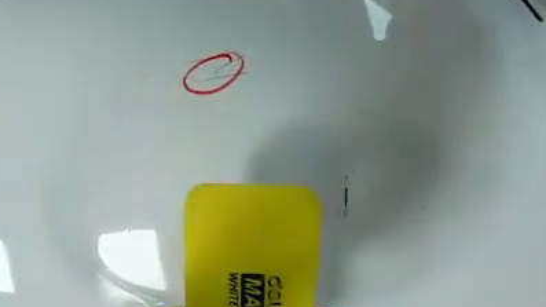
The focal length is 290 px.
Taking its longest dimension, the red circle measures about four centimetres.
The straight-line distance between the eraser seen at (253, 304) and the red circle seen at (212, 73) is thirteen centimetres.
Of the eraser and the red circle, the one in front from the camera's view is the eraser.
